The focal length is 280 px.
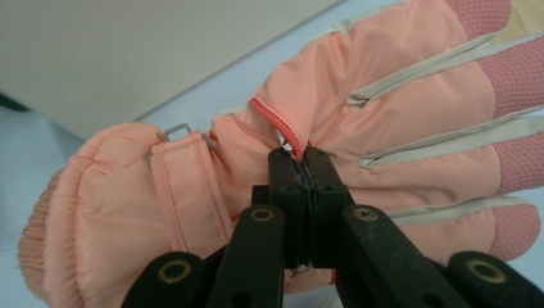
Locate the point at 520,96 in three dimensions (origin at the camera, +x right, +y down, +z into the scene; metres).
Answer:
(0.097, -0.022, 0.108)

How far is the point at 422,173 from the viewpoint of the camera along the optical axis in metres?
0.115

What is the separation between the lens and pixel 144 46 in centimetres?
15.5

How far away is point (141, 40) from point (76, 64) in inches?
1.37

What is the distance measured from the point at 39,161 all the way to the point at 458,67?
10.07 inches

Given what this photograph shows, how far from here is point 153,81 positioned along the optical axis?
179 mm

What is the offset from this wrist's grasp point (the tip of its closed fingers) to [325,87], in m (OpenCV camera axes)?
(0.015, -0.035, 0.010)

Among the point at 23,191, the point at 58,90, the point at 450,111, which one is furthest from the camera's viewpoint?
the point at 23,191

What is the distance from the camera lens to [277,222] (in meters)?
0.069

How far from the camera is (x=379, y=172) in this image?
0.119 m

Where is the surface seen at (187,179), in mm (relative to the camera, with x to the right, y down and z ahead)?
(-31, 9, 104)

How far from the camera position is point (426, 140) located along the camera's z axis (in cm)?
11.7

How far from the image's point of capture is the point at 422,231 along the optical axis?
122 mm

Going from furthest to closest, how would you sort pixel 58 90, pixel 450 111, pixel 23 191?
1. pixel 23 191
2. pixel 58 90
3. pixel 450 111

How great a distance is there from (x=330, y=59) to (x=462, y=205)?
0.088 m

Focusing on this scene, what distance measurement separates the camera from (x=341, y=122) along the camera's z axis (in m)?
0.124

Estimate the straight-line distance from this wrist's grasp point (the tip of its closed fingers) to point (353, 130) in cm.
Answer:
3.2

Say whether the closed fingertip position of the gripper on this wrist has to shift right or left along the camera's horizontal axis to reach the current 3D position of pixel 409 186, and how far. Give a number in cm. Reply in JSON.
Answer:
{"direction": "right", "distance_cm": 5.0}

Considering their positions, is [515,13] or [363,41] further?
[515,13]

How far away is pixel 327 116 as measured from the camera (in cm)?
12.5

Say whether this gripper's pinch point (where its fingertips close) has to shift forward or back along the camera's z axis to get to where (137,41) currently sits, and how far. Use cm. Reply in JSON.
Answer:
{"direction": "forward", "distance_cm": 3.8}

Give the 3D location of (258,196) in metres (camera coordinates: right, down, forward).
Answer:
(-0.004, 0.014, 0.091)

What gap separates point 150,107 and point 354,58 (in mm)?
145

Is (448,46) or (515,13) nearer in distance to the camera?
(448,46)

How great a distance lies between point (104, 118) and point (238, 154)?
0.378 feet

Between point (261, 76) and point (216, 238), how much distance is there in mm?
139

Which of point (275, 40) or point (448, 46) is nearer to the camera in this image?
point (448, 46)
